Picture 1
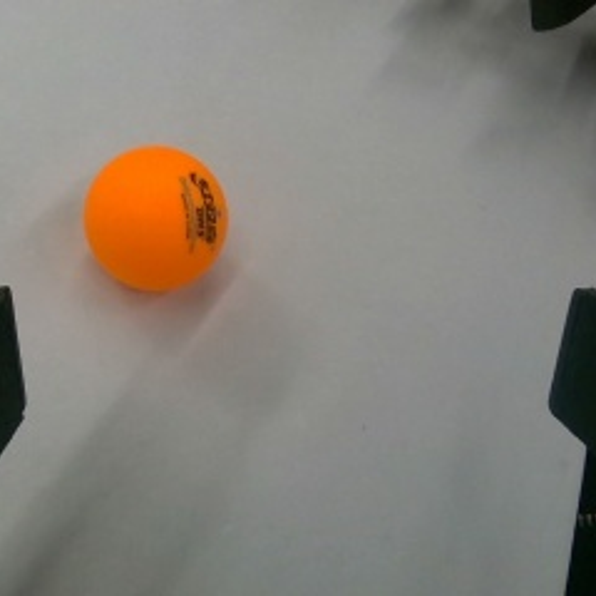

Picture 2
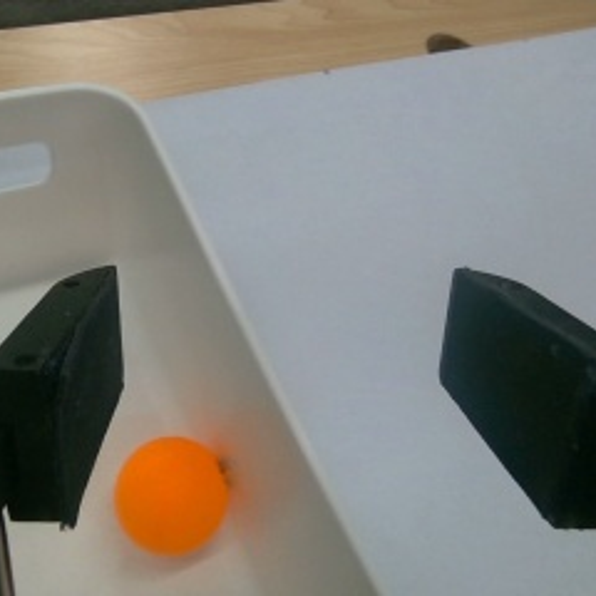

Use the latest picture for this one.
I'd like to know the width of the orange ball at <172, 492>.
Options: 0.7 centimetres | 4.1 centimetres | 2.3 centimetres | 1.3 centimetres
4.1 centimetres
